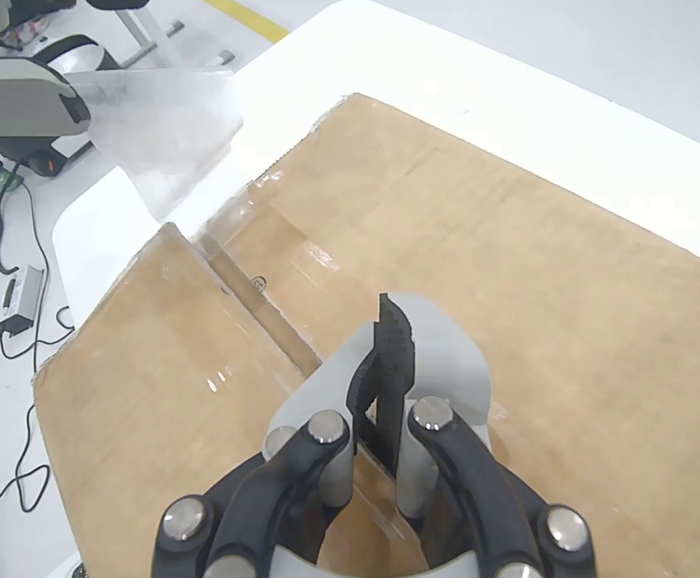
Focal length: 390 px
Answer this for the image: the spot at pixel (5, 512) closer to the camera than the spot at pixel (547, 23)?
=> yes
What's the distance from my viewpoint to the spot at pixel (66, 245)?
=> 56.7 cm
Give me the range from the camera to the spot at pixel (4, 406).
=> 135.2 cm
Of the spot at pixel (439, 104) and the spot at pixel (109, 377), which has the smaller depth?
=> the spot at pixel (109, 377)
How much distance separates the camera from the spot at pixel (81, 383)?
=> 17.5 cm
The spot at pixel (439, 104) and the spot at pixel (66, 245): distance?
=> 53.1 cm
